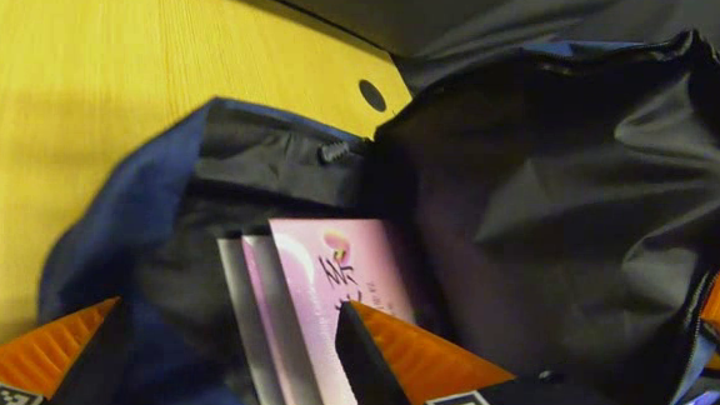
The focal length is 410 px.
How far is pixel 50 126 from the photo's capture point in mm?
180

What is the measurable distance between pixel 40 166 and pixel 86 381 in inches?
6.08

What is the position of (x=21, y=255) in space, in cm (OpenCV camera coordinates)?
(-16.2, 3.9, 14.5)

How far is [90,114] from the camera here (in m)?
0.206

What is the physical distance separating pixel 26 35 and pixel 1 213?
0.479 feet

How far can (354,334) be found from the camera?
139mm

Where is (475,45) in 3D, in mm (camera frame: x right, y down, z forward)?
(216, -291, 628)

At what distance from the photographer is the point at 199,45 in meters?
0.305

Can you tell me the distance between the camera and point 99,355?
101mm

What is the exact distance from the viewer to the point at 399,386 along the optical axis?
10.1 centimetres

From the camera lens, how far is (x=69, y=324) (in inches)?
4.14

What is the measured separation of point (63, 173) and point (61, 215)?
1.20 inches

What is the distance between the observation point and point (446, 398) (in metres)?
0.089

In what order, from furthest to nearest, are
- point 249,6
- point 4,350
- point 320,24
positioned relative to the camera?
point 320,24 > point 249,6 > point 4,350

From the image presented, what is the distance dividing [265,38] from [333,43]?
13.7 cm

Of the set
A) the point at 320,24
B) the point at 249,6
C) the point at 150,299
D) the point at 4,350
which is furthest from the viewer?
the point at 320,24

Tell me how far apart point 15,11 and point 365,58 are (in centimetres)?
46.9

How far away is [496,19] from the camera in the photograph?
0.569 meters

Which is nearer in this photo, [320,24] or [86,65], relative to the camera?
[86,65]

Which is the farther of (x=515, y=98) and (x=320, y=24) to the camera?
(x=320, y=24)

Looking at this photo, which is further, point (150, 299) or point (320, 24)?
point (320, 24)

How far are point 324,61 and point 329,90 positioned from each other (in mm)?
52

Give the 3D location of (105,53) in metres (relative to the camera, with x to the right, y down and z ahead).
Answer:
(-0.180, -0.121, 0.226)
